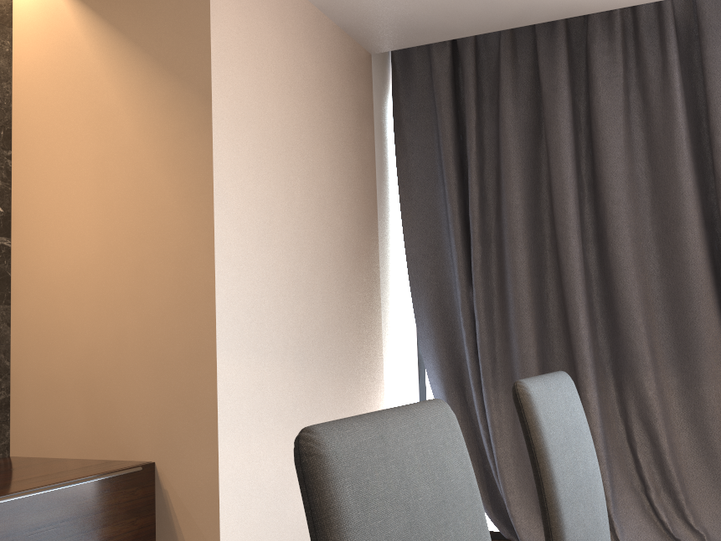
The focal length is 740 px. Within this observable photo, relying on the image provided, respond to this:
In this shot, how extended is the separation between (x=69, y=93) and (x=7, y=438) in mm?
1288

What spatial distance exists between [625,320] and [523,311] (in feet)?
1.56

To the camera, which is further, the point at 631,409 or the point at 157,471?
the point at 631,409

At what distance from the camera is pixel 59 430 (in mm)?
2721

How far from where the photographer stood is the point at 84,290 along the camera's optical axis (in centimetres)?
271

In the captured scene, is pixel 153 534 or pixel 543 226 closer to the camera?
pixel 153 534

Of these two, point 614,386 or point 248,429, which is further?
point 614,386

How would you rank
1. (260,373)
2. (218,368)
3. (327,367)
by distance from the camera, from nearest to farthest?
(218,368), (260,373), (327,367)

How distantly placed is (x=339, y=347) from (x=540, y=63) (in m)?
1.72

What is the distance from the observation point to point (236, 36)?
2.64 meters

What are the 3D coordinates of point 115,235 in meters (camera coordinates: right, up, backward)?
(-0.85, 0.12, -2.65)

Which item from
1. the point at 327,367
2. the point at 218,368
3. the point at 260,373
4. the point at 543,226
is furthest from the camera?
the point at 543,226

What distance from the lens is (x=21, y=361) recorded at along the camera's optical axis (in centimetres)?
284

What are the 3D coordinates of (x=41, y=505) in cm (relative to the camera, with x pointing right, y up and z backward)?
(-88, -65, -212)

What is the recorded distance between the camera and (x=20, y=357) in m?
2.85

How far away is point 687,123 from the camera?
332 cm

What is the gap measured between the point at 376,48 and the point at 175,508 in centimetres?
234

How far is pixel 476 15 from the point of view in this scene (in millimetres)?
3308

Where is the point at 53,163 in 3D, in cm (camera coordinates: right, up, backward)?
(-113, 39, -283)

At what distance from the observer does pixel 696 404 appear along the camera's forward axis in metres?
3.25

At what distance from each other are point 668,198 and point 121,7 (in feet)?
8.00

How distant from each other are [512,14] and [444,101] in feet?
2.05

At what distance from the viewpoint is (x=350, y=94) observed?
11.4ft
